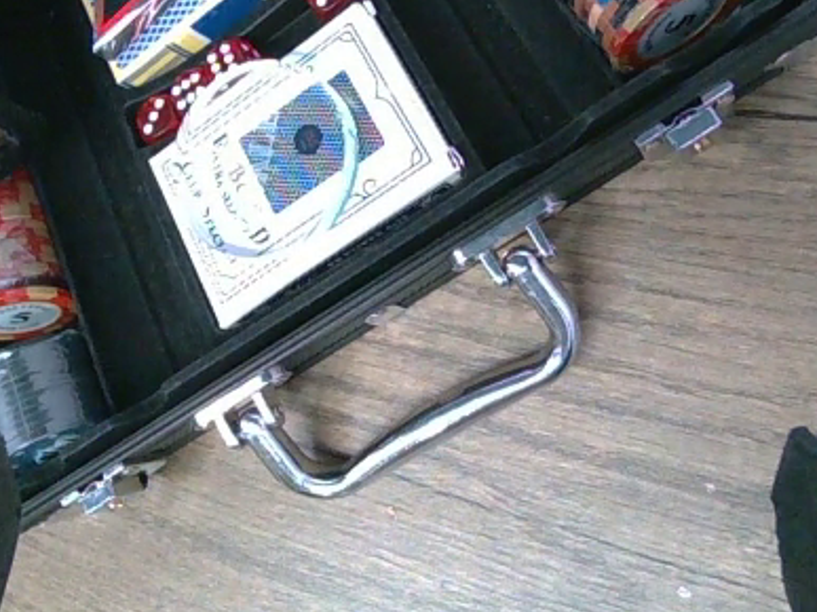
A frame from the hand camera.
**Question:** Moving the gripper 7.5 cm ahead, are its fingertips carried past the silver handle at (245, 418)? Return a boolean.
**Answer:** false

**Question:** the spot where the silver handle at (245, 418) is: what camera-relative move (left/right, up/down, forward/back) gets the silver hinge at (691, 129) there?
**Answer:** left 11.6 cm; down 8.2 cm; forward 3.5 cm

